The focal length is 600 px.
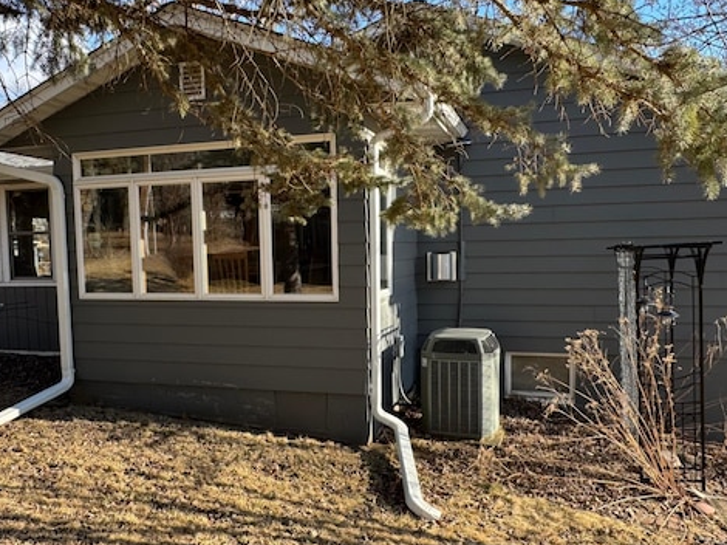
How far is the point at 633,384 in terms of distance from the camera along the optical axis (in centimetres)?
479

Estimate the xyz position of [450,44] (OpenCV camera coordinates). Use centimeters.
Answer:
(50, -132, 361)

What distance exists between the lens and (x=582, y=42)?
3008 millimetres

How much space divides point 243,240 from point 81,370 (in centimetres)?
206

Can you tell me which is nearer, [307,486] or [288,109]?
[307,486]

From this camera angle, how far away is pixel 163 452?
4454mm

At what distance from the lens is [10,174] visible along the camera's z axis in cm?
551

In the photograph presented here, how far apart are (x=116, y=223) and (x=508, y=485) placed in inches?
155

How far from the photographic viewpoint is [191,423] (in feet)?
16.8

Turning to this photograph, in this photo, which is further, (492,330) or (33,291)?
(33,291)

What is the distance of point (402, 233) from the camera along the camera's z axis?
6041mm

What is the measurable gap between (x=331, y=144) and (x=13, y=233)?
18.6 feet

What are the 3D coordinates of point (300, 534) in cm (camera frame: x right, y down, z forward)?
(-36, 149, 334)

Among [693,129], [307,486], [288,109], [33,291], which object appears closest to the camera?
[693,129]

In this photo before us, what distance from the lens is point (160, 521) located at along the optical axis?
133 inches

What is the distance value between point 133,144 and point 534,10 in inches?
142

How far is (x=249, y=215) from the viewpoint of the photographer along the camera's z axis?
199 inches

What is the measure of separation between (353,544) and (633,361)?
2332mm

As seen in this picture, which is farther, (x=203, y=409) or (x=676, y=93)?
(x=203, y=409)

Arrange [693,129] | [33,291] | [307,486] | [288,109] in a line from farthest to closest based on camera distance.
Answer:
1. [33,291]
2. [288,109]
3. [307,486]
4. [693,129]

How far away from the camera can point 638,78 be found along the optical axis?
119 inches

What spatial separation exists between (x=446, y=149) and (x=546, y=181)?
2677mm

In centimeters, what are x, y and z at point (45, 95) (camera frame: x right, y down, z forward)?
(-263, -146, 496)
